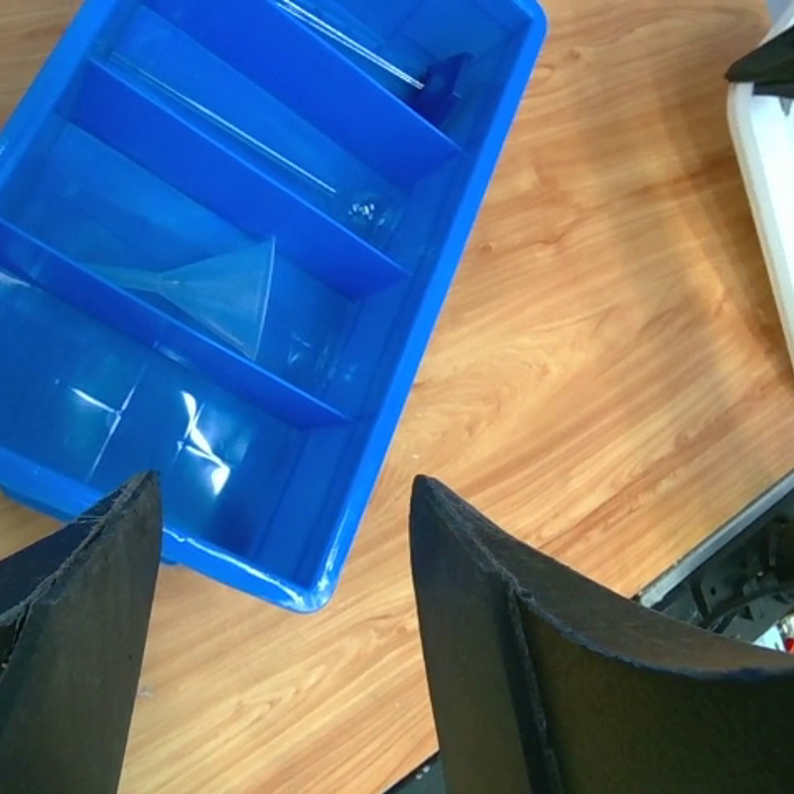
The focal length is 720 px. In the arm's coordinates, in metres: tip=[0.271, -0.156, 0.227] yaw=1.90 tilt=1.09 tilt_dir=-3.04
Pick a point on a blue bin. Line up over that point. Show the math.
Blue bin: pixel (232, 124)
Going straight down, the gripper lands at: (106, 502)
Offset right in the picture ≈ 0.056 m
Offset up in the picture ≈ 0.205 m
Picture right, in the arm's axes = (cos(yaw), sin(yaw)) = (cos(1.90), sin(1.90)) = (-0.323, 0.946)
Picture up, in the arm's axes = (-sin(yaw), cos(yaw)) = (-0.946, -0.323)
Move = offset right * picture right + offset up * picture up = 0.056 * (-0.323, 0.946) + 0.205 * (-0.946, -0.323) = (-0.212, -0.013) m
New position = tip + move = (0.271, -0.156) + (-0.212, -0.013) = (0.059, -0.169) m
Length of the move = sqrt((-0.212)^2 + (-0.013)^2) = 0.212 m
Already lined up (within 0.02 m)? 0.212 >= 0.02, so no
